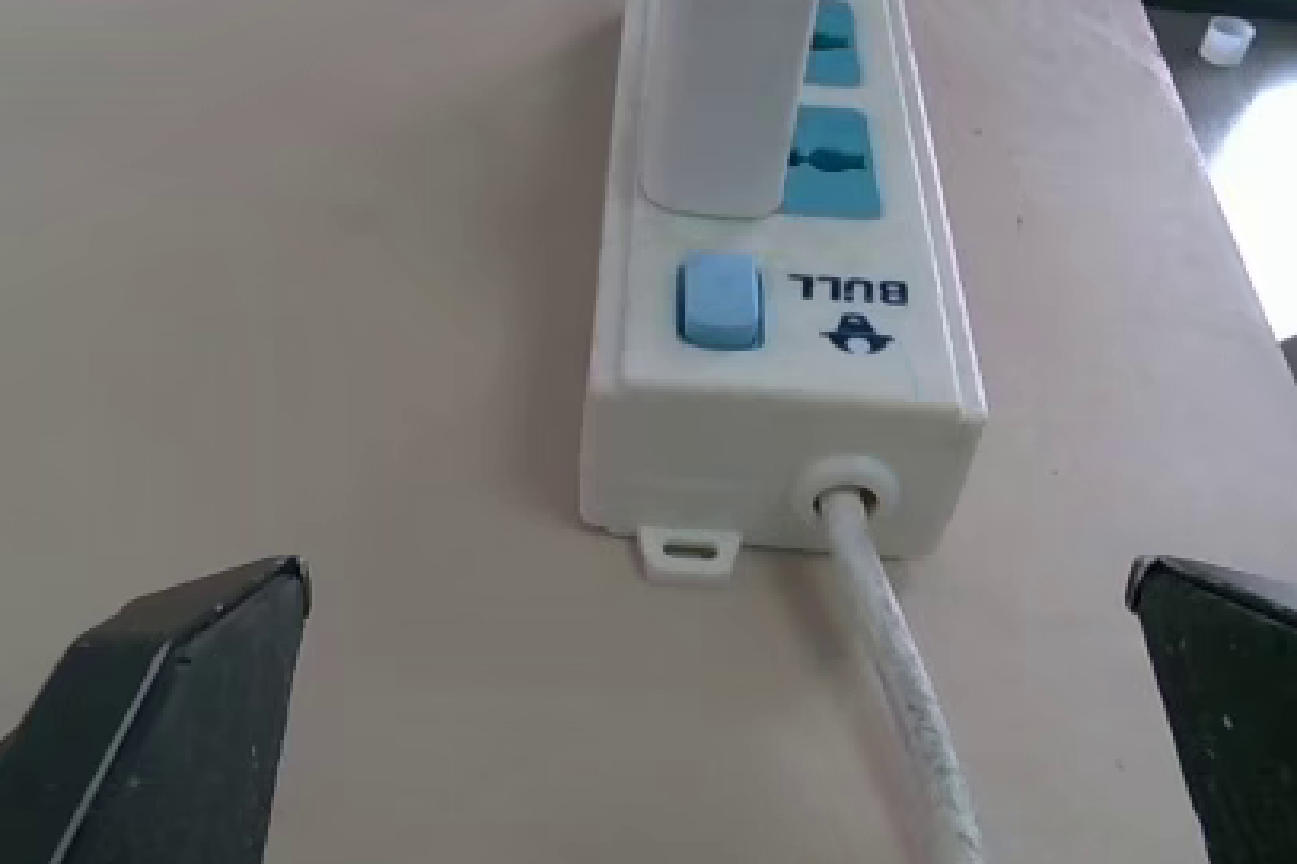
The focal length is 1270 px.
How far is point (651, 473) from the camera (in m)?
0.19
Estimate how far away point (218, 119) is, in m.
0.26
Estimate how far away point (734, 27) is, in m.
0.18
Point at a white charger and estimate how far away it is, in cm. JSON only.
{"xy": [728, 20], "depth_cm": 17.5}
